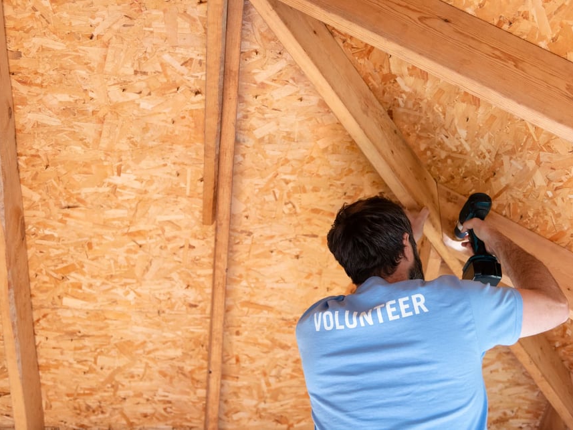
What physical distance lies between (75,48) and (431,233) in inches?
72.2

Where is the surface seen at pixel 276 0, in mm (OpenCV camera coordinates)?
(-40, -857, 2403)

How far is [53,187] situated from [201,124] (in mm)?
863

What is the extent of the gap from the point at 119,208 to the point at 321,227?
1070 millimetres

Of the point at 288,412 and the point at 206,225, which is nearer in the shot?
the point at 206,225

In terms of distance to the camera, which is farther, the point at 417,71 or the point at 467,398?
the point at 417,71

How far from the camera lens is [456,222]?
2.73m

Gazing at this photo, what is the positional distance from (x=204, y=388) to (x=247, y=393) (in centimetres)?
27

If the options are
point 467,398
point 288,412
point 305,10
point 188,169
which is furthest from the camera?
point 288,412

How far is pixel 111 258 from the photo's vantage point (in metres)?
3.31

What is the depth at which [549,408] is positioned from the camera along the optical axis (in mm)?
3751

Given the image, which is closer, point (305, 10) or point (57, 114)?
point (305, 10)

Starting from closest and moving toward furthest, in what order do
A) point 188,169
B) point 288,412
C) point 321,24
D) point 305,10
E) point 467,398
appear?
point 467,398 < point 305,10 < point 321,24 < point 188,169 < point 288,412

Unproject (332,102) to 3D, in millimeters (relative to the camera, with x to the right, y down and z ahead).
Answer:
(200, -487, 2609)

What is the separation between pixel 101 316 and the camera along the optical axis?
3500 mm

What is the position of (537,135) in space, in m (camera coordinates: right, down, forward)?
(0.99, -0.31, 2.36)

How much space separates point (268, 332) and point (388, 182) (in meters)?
1.30

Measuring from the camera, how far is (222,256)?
3.16 metres

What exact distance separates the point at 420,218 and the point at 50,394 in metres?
2.56

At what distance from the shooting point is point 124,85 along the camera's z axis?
2.85 metres

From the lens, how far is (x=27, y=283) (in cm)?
334

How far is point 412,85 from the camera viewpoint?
101 inches

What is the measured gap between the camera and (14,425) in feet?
12.5
